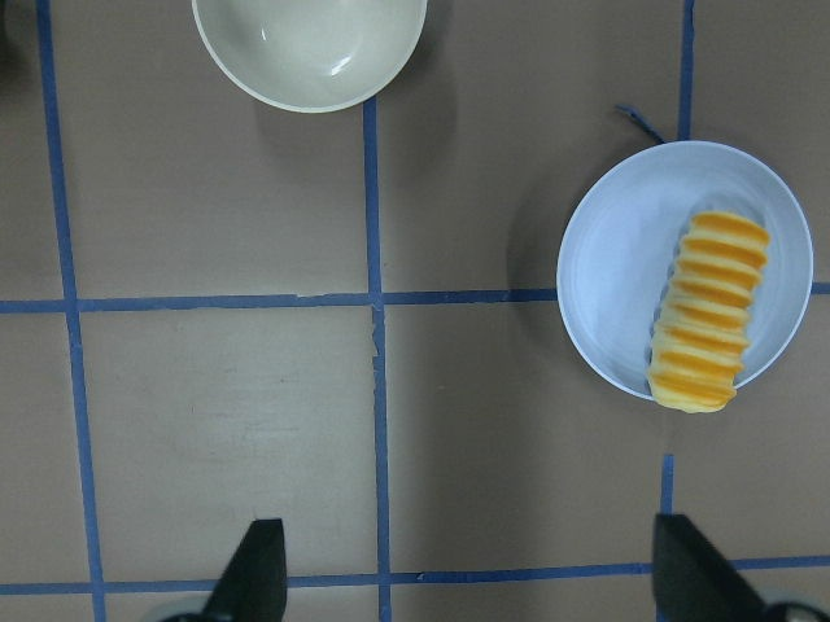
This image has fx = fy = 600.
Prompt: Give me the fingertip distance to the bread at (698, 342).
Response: 13 inches.

